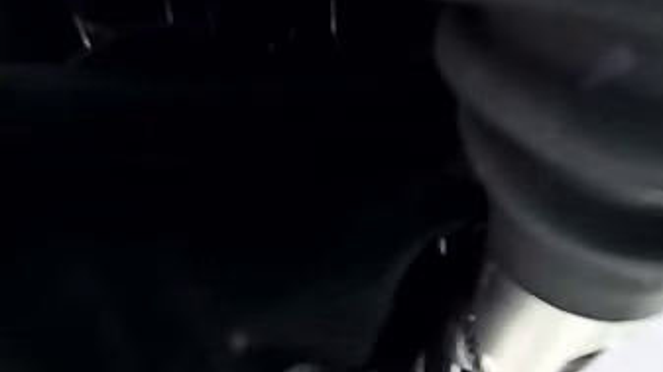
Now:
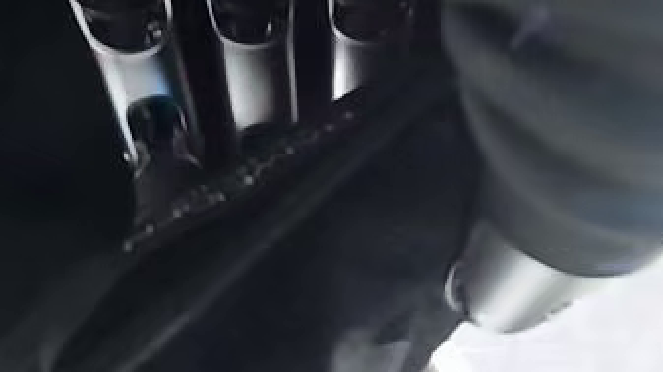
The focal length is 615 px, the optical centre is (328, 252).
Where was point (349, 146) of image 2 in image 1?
moved
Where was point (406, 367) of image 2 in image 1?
on the gripper
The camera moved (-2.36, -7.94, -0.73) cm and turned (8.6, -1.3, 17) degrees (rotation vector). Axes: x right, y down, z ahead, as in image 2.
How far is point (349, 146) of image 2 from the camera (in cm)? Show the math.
Match in image 1: it moved, so can't triangulate
Depth ~ 8.5 cm
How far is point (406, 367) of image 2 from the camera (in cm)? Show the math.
Match in image 1: it moves with the camera, so can't triangulate
Depth ~ 10.2 cm
